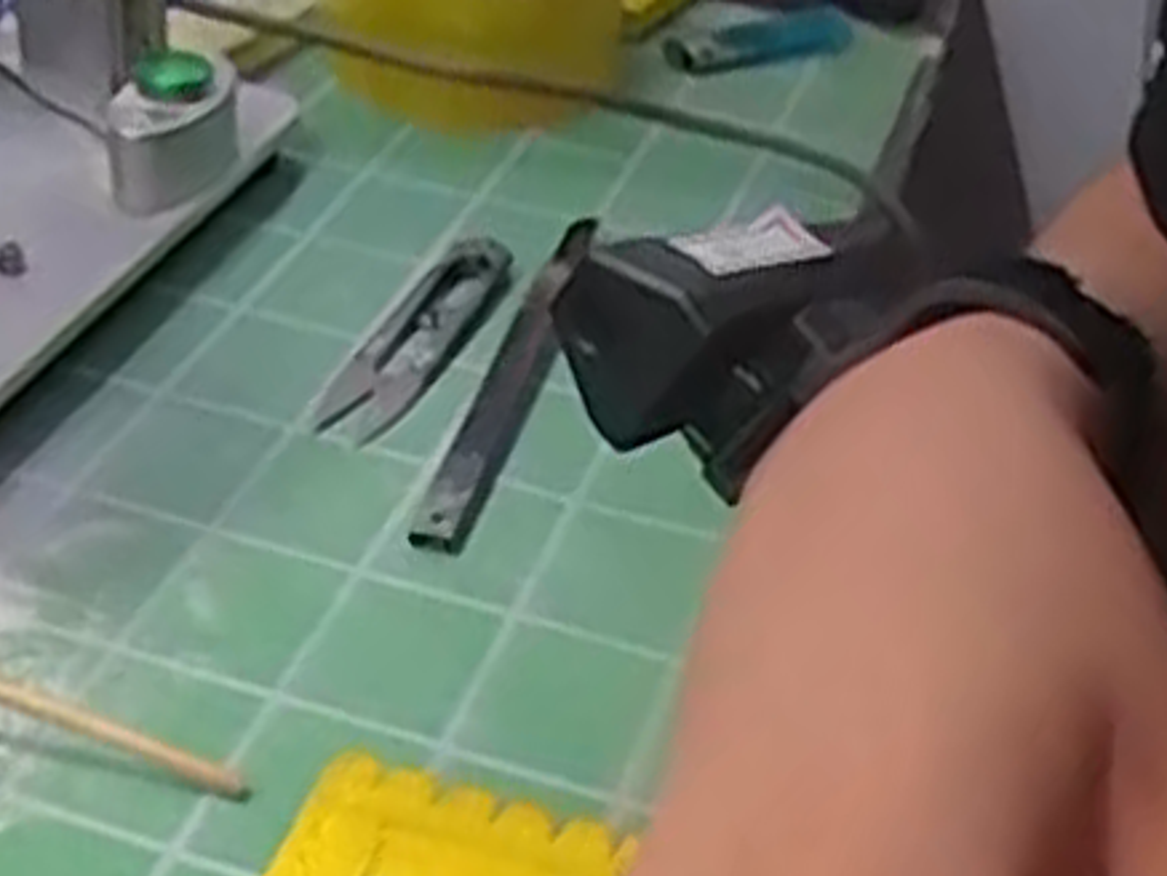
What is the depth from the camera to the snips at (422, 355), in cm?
48.7
